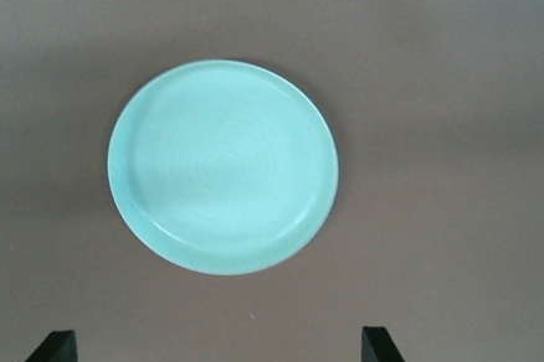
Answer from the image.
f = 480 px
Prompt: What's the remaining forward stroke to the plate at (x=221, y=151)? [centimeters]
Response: Roughly 23.8 cm ahead of the tips.

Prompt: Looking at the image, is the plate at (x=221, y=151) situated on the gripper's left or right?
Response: Left.

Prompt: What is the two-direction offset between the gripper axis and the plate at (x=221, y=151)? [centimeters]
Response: Go 1.5 cm to the left and 4.6 cm up.

